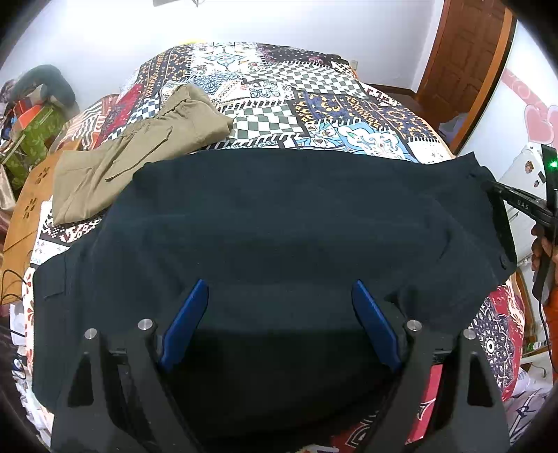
Prompt: Give me the depth of the dark pants at (279, 227). [mm] No need to be exact.
Response: It's about 146 millimetres away.

Prompt: Can you tell if the patchwork bedspread at (314, 98) is more than 200 millimetres away from the camera?
Response: yes

Prompt: Find the depth of the tan garment at (140, 146). [mm] No need to be exact.
Response: About 241 millimetres from the camera.

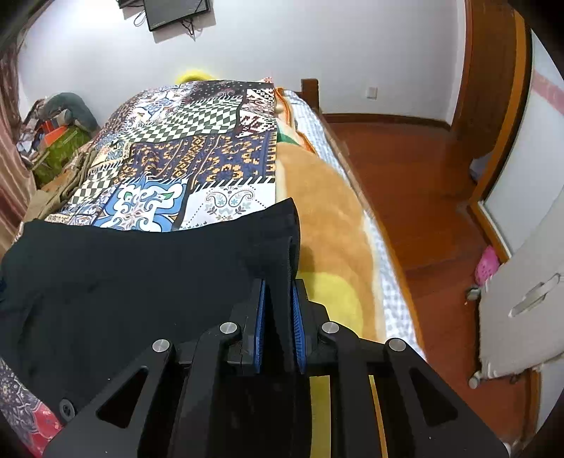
Prompt: Give me the depth of the fuzzy orange blanket at (328, 197). [mm] No need to be exact.
Response: It's about 236 millimetres away.

Prompt: Can you tell if the spot at pixel (148, 226) is more than 380 millimetres away from the camera?
Response: no

Prompt: Find the depth of the spot at pixel (275, 199). [mm] No need to be exact.
Response: About 219 millimetres from the camera.

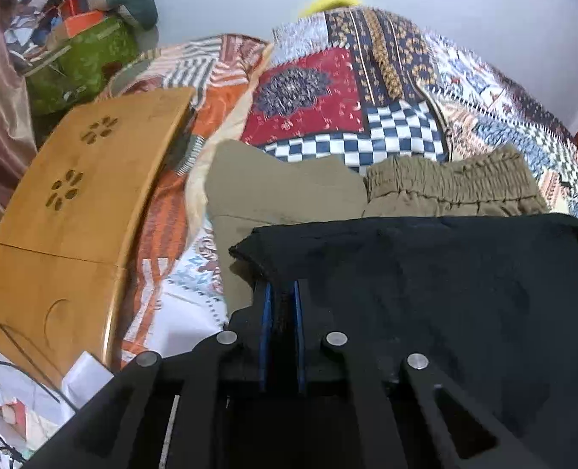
Prompt: Give me the depth of the wooden lap tray at (84, 212). [mm] No need to be exact.
Response: It's about 265 millimetres away.

Prompt: Can you tell if the patterned bedspread at (318, 96) is more than 200 millimetres away from the camera?
Response: yes

Prompt: Find the depth of the spot at pixel (456, 269). [mm] No need to be exact.
Response: About 141 millimetres from the camera.

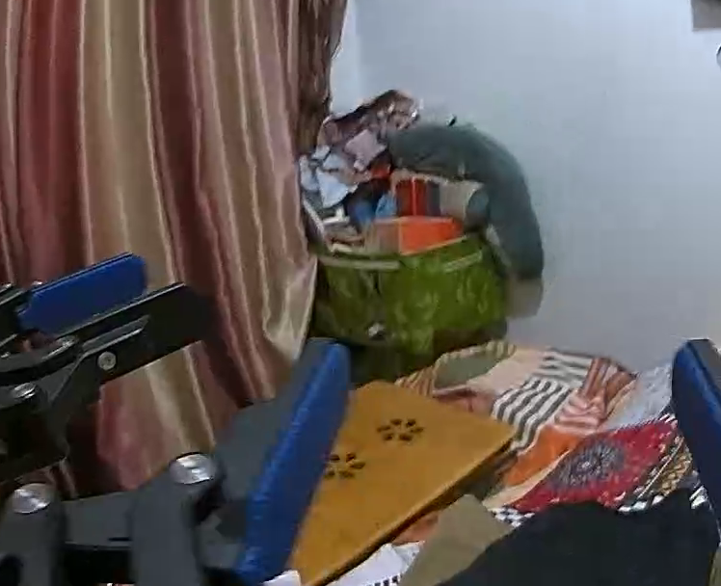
Prompt: Give me the depth of the grey cushion at (495, 182). [mm] No need to be exact.
Response: It's about 1733 millimetres away.

Prompt: Can you tell if the green bag at (417, 287) is more than 830 millimetres away from the camera?
Response: yes

Prompt: Find the depth of the spot at pixel (436, 165). [mm] No need to be exact.
Response: About 1831 millimetres from the camera.

